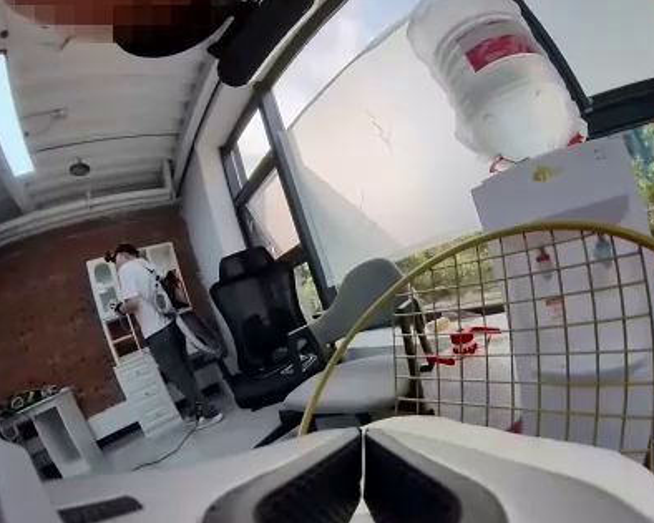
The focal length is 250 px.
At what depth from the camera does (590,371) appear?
0.276m

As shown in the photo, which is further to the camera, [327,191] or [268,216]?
[268,216]

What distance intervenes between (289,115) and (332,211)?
88.1 centimetres

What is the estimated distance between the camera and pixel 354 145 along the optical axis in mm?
1485

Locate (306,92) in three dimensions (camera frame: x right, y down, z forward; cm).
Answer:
(-17.2, -122.8, 170.6)

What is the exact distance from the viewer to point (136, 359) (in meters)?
2.254

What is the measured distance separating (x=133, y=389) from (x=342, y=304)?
2652mm

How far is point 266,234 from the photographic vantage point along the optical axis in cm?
250.6

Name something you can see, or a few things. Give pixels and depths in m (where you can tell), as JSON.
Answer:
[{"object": "cushion", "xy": [590, 467]}, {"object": "office chair", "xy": [259, 326], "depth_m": 1.407}, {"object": "dispenser", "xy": [570, 203], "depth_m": 0.302}]

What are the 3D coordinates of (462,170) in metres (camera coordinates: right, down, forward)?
(0.609, -0.445, 1.053)

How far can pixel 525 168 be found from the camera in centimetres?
34.7

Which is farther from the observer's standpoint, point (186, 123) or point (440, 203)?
point (186, 123)

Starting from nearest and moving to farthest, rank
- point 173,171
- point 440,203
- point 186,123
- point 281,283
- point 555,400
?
point 555,400 < point 440,203 < point 281,283 < point 186,123 < point 173,171

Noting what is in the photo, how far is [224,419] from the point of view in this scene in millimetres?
2017

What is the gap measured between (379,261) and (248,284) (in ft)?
2.786

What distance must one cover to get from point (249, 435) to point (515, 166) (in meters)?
2.126

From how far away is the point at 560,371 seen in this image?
320 mm

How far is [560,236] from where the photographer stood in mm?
304
